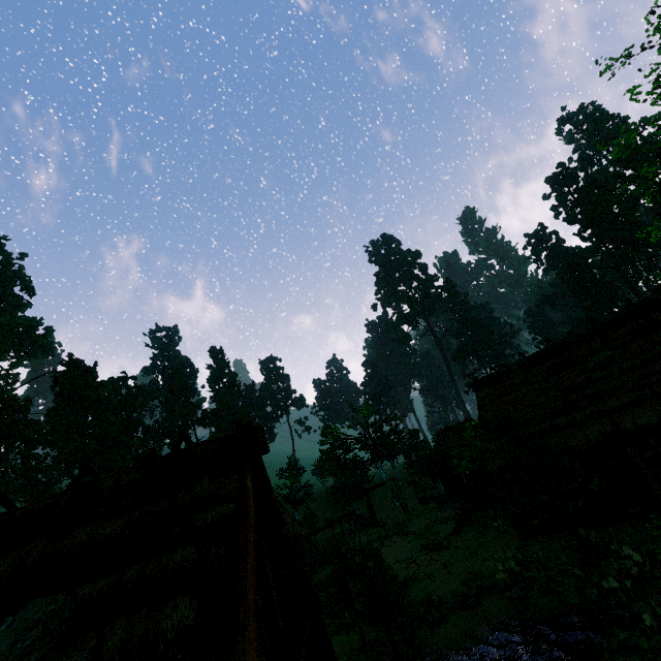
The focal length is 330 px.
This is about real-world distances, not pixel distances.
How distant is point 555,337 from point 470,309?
1817 centimetres

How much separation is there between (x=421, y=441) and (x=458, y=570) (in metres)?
38.6

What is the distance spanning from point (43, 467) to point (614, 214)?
100 metres

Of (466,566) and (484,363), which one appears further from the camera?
(484,363)

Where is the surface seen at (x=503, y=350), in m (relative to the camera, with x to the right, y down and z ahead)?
(35.20, 4.10, 67.25)

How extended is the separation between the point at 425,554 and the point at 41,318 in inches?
2897

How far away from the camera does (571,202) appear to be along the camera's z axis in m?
62.8

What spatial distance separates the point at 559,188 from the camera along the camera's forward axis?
217ft

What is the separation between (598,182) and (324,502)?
78.3 meters

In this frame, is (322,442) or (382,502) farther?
(322,442)

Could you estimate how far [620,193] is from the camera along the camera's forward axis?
62.7 meters

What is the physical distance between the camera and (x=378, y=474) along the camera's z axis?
6512 cm

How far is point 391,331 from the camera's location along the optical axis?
7644 centimetres

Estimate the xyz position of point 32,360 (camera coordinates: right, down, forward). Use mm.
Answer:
(-47557, 4863, 52750)

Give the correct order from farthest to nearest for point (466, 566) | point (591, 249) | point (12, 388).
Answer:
1. point (591, 249)
2. point (12, 388)
3. point (466, 566)

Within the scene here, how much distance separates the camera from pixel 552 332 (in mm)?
69125

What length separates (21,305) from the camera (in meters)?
59.1

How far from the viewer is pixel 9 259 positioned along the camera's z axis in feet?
187

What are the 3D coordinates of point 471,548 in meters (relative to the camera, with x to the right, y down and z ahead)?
(7.39, 11.45, 17.33)

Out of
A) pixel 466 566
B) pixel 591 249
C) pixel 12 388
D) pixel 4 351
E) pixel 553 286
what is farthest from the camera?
pixel 553 286

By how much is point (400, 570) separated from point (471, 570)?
13.8 ft

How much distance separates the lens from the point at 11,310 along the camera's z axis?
5825 cm

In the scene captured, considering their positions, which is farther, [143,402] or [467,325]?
[467,325]
